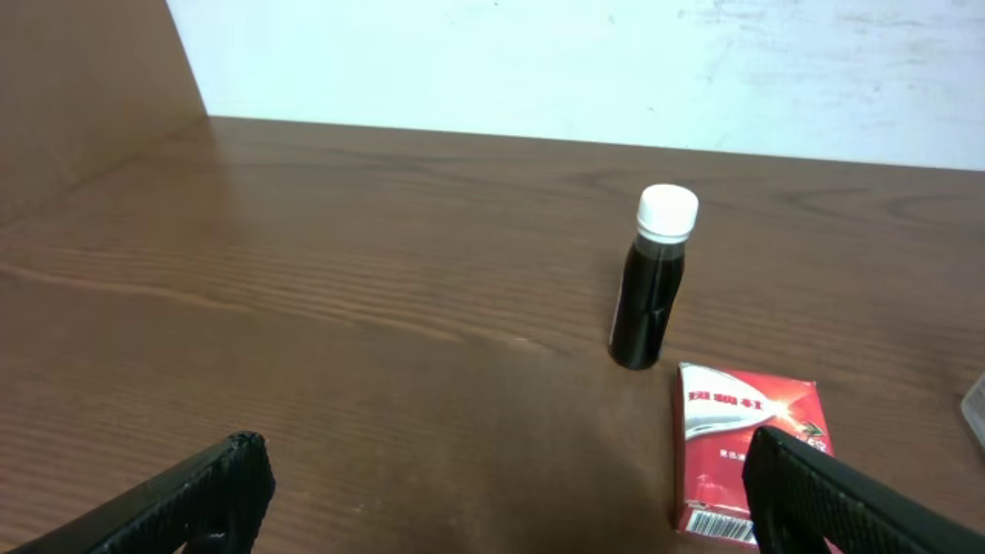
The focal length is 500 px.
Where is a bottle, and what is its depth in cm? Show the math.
Pixel: (668, 202)
Edge pixels: (623, 269), (679, 283)
Span in pixels = sqrt((679 - 623)**2 + (283 - 269)**2) = 58 px
True span ~ 3.1 cm
Depth = focal length * true span / span in pixels = 500 * 3.1 / 58 = 26.7 cm
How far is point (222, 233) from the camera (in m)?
0.447
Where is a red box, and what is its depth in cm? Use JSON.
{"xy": [730, 400], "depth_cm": 25.7}
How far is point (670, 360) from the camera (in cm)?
32.1
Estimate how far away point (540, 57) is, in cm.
54.1
